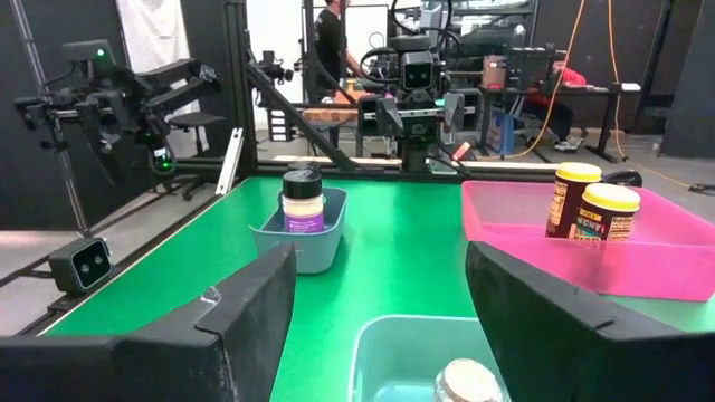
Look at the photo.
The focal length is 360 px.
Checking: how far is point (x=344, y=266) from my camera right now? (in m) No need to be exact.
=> 0.45
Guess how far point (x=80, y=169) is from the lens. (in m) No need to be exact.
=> 2.69
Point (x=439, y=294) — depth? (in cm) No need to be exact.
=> 39
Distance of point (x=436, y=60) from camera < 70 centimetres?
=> Yes
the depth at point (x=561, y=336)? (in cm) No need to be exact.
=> 7
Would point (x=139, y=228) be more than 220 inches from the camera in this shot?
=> No
